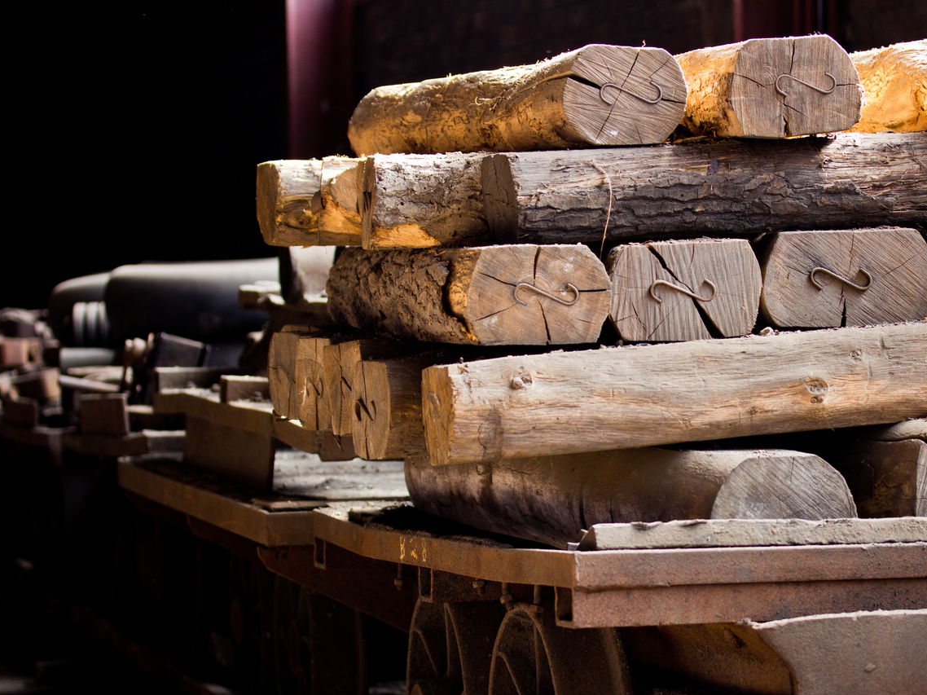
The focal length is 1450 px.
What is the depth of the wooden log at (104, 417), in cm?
818.0
